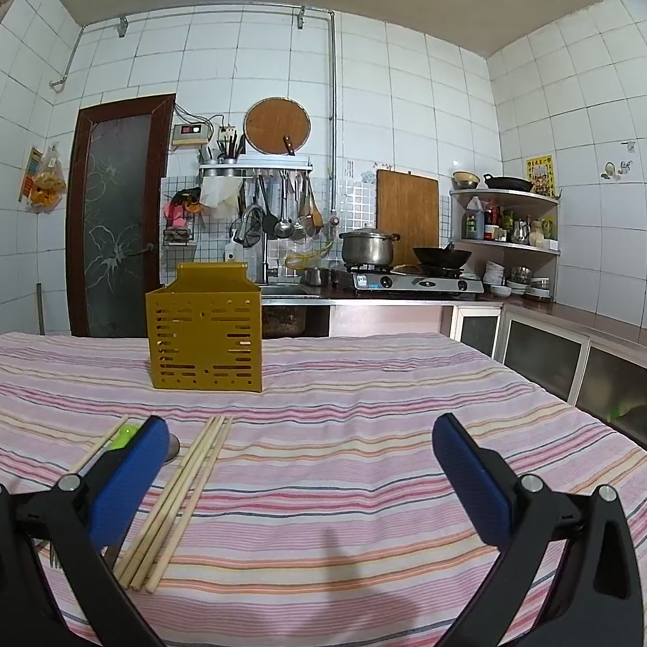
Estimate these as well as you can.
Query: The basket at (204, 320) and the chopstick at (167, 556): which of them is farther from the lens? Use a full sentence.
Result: When the basket at (204, 320) and the chopstick at (167, 556) are compared by camera distance, the farther is the basket.
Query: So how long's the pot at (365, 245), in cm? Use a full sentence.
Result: The actual length of the pot at (365, 245) is close to 23.0 cm.
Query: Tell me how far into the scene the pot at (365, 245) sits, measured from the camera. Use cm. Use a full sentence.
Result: The pot at (365, 245) appears at a camera distance of 135.9 cm.
